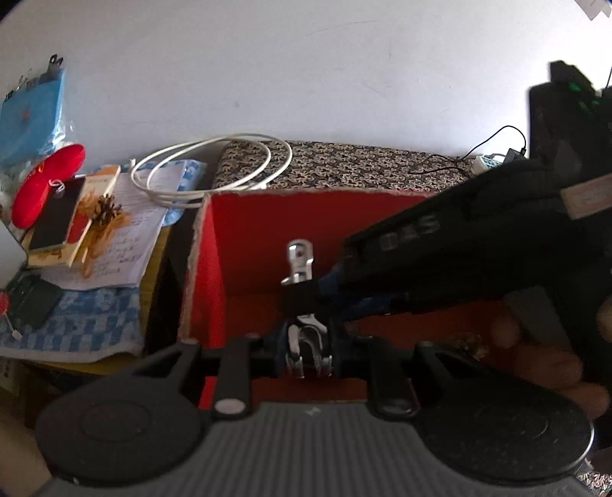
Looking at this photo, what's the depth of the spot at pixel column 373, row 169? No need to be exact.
20 inches

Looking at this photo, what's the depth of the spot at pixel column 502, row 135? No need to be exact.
23 inches

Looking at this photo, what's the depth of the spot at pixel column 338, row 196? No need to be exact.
9 inches

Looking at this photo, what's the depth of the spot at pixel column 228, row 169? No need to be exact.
18 inches

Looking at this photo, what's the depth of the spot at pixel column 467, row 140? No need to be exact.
24 inches

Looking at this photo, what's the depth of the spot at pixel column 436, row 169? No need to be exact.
22 inches

